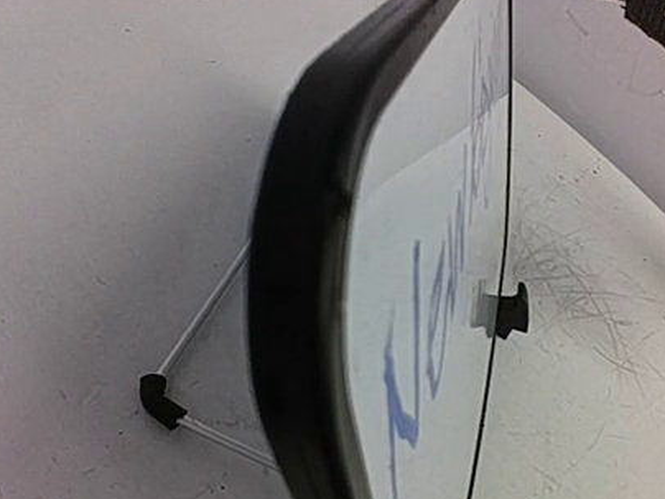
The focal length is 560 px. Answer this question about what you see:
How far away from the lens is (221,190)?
13.22 inches

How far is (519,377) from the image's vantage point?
32.0 centimetres

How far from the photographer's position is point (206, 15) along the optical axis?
49.2 cm

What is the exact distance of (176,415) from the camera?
22.4 centimetres

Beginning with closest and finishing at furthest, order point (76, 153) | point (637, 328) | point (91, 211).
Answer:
point (91, 211), point (76, 153), point (637, 328)

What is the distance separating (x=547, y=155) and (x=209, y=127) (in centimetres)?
36.7

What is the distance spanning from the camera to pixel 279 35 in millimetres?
515

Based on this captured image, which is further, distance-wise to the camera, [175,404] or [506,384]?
[506,384]

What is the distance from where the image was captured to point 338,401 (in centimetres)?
4.1

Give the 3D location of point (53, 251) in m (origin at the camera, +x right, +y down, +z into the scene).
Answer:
(-0.141, -0.001, 0.260)

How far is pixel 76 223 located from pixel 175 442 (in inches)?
5.13

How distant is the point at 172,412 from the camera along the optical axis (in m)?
0.224

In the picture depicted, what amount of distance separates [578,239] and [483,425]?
25.3 cm

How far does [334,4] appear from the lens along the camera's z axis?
25.04 inches

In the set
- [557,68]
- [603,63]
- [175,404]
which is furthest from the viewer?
[557,68]

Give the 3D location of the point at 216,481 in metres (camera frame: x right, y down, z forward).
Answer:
(-0.049, 0.094, 0.214)

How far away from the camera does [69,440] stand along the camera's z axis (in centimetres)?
20.1

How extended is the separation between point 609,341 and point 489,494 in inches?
7.56

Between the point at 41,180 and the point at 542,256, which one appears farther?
the point at 542,256

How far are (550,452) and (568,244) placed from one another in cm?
22.1

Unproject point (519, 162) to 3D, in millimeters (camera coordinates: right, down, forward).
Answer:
(182, -87, 525)

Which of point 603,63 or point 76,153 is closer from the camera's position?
point 76,153

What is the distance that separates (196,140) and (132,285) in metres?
0.130
